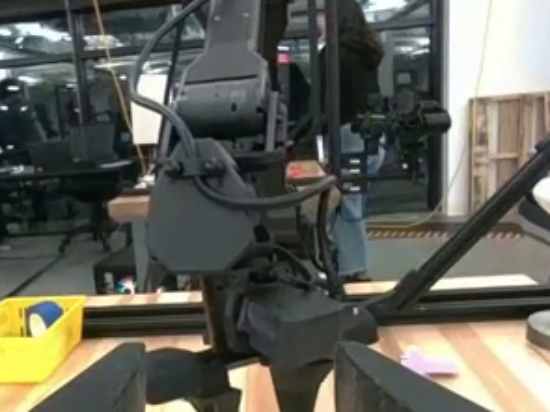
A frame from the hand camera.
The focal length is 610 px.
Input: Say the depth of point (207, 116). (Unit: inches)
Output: Approximately 15.6 inches.
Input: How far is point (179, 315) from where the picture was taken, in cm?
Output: Approximately 76.6 centimeters.
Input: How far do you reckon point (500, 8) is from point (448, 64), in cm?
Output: Approximately 47.9 centimeters.
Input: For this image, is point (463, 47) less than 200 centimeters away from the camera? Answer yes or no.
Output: No.
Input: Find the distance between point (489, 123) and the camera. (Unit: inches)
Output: Approximately 188.5 inches.
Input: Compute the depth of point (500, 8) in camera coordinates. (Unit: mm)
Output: Approximately 4601 millimeters.
